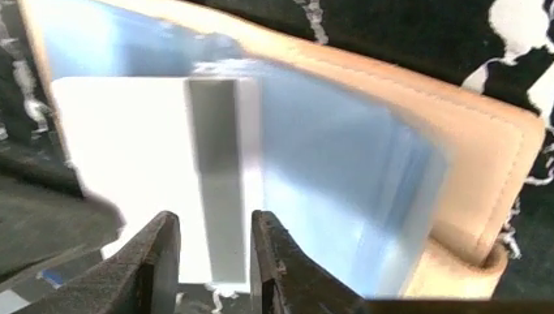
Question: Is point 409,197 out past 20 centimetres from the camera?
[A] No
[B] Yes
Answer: [A] No

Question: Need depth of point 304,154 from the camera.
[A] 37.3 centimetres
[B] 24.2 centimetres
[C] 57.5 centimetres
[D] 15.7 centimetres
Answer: [D] 15.7 centimetres

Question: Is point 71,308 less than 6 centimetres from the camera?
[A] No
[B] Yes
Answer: [A] No

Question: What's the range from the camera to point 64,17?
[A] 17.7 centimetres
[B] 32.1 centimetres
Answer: [A] 17.7 centimetres

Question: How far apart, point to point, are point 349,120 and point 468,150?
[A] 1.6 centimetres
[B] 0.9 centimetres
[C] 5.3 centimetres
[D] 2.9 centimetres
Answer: [D] 2.9 centimetres

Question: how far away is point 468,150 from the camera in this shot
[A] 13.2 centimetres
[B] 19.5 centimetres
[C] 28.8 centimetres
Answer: [A] 13.2 centimetres

